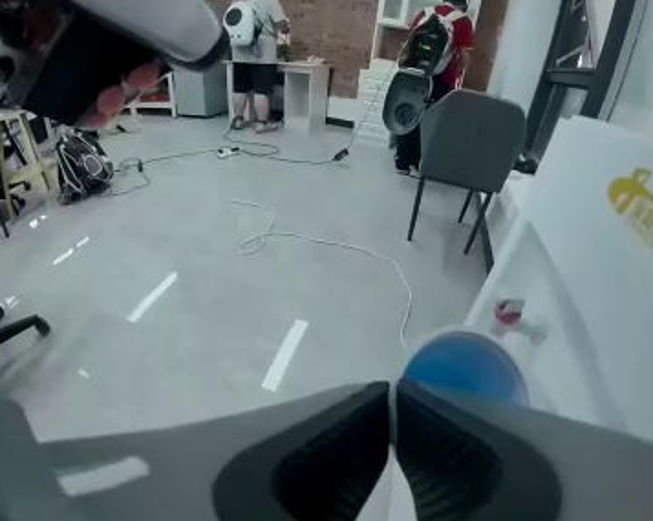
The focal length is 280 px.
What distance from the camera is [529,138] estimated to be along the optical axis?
5.476 ft

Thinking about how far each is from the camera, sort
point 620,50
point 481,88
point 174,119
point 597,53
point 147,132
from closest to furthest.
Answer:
point 620,50 → point 597,53 → point 481,88 → point 147,132 → point 174,119

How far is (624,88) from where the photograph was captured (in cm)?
62.2

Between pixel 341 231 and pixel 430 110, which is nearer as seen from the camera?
pixel 430 110

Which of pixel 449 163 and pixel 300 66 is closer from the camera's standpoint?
pixel 449 163

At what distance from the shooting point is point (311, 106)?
2896 millimetres

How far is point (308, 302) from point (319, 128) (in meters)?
2.633

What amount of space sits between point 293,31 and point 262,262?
3170mm

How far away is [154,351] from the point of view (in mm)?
931

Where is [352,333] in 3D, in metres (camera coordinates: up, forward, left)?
(-0.270, 1.006, -0.088)

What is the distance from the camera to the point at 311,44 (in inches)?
112.27

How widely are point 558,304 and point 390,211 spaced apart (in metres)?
1.564

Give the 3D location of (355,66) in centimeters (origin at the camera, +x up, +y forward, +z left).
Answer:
(228.0, 283.4, -25.2)

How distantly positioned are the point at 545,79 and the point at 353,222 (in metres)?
1.790

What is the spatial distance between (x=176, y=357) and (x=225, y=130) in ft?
8.984

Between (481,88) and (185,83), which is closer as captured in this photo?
(481,88)

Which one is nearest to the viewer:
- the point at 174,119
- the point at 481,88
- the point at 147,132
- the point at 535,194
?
the point at 535,194

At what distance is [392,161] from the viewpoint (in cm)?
237.9

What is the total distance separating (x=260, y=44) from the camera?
2.350 m

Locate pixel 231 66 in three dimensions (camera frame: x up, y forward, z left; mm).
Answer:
(2040, 2626, 1116)

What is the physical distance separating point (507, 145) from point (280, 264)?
109.8cm

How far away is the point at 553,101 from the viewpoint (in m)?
1.412

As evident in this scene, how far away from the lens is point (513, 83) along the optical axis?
5.061 ft
